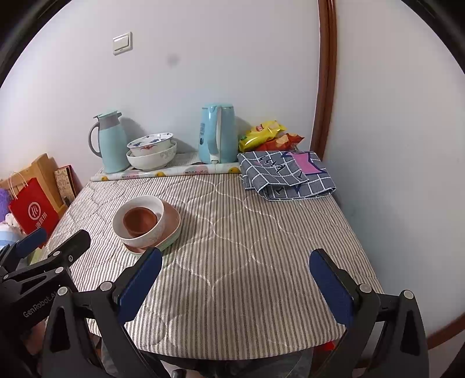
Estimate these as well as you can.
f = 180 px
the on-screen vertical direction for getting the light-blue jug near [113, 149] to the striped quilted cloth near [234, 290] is down
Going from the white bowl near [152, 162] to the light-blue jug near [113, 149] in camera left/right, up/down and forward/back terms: 0.19m left, 0.07m up and 0.01m forward.
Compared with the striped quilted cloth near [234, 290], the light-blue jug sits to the left in the photo.
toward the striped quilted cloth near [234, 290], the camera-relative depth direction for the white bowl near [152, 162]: closer
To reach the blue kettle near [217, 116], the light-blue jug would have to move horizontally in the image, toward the right.
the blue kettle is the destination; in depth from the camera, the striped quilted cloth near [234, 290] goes farther
